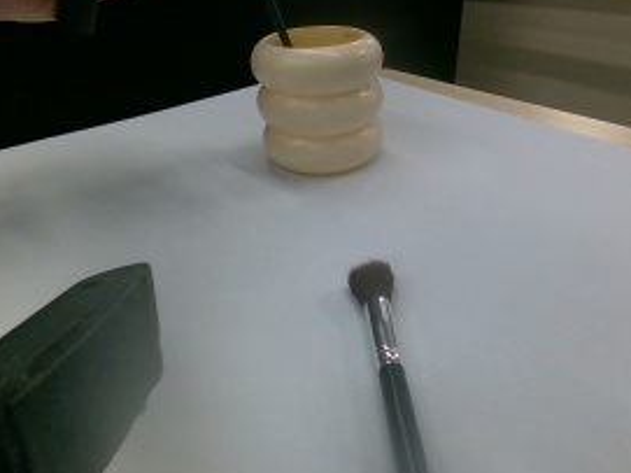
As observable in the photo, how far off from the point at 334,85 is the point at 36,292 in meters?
0.24

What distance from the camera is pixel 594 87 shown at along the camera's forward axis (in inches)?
54.68

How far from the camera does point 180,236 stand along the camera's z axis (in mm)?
354

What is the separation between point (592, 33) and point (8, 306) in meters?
1.53

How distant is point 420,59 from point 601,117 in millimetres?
568

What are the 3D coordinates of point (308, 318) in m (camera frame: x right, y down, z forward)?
(-0.003, 0.043, 0.270)

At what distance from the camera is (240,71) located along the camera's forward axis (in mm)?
1028

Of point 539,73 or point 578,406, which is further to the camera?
point 539,73

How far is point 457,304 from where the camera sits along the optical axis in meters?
0.27

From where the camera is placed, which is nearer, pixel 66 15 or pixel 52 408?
pixel 52 408

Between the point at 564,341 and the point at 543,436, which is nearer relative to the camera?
the point at 543,436

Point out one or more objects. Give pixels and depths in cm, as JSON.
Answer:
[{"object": "black-handled makeup brush", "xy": [383, 341], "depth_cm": 23.6}, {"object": "cream ribbed cup", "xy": [322, 103], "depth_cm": 37.7}]

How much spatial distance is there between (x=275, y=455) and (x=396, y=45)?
4.052 feet

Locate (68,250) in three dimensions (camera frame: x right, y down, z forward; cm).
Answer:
(-16.4, 1.0, 35.3)

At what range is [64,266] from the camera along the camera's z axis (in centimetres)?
33.6

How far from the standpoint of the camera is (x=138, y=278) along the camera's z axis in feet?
0.27

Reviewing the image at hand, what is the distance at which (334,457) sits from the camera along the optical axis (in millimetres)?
199

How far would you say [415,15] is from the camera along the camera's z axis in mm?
1273
